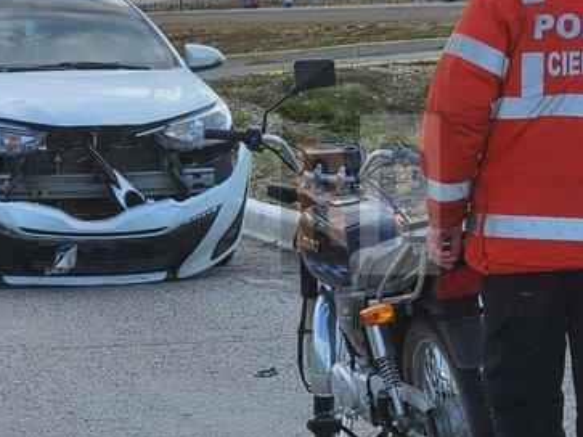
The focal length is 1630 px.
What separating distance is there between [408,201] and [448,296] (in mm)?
596

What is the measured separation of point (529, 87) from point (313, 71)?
54.5 inches

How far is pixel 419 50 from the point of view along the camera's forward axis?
2375 cm

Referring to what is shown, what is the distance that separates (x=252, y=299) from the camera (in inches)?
343

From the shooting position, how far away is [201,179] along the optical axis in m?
9.05

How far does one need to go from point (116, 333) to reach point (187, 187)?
1344 mm

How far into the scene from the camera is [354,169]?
4.94m

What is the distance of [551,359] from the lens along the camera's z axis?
150 inches

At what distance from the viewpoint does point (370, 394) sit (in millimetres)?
4725

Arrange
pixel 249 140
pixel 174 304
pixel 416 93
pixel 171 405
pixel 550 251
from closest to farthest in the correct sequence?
pixel 550 251 < pixel 249 140 < pixel 171 405 < pixel 174 304 < pixel 416 93

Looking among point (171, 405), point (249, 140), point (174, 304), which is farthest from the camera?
point (174, 304)

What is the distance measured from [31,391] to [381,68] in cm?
1140

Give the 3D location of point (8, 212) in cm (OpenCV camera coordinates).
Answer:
(-149, -3, 866)

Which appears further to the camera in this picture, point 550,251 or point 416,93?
point 416,93

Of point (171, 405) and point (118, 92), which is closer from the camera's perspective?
point (171, 405)

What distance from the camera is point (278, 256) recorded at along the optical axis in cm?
1016

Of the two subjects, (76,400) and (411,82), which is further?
(411,82)

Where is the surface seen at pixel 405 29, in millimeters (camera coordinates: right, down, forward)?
(2031, -3365, 28925)

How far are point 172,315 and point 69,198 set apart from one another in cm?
96

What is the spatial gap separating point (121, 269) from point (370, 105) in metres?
6.97

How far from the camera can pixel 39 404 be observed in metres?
6.55

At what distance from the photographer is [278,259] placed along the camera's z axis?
10064mm

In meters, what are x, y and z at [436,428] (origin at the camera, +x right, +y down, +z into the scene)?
(0.40, 0.57, 4.45)
